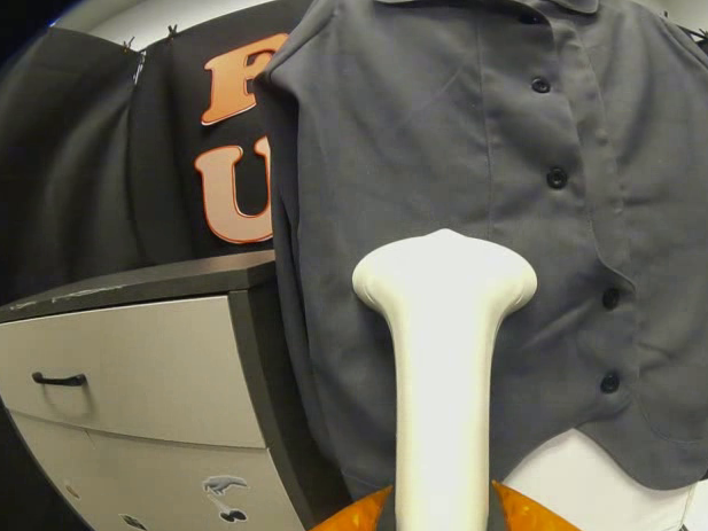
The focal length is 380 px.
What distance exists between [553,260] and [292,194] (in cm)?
18.7

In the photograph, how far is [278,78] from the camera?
0.24m

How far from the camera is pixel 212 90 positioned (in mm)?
933

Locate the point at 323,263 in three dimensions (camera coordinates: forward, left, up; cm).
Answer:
(24.8, 2.1, 0.2)

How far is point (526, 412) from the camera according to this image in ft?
0.76

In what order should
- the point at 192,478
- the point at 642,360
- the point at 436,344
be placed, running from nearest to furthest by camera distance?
the point at 436,344, the point at 642,360, the point at 192,478

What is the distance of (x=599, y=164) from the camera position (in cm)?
23.0

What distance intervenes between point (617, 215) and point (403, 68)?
211 mm

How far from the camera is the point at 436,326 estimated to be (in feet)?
0.51

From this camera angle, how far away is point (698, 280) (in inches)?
8.06

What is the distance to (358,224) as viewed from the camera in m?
0.26

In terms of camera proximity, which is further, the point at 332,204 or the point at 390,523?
the point at 332,204

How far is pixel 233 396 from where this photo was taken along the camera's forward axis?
26.9cm

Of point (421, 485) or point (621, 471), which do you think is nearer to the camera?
point (421, 485)

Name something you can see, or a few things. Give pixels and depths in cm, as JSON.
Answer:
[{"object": "white garment steamer", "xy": [442, 390], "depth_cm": 13.4}, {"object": "grey drawer cabinet", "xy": [145, 390], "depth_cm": 28.7}, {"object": "grey buttoned shirt", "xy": [499, 218], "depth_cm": 24.2}]

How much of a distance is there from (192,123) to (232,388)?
39.40 inches

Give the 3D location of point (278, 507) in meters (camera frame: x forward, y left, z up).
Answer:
(0.290, 0.090, -0.259)

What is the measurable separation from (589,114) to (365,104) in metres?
0.17
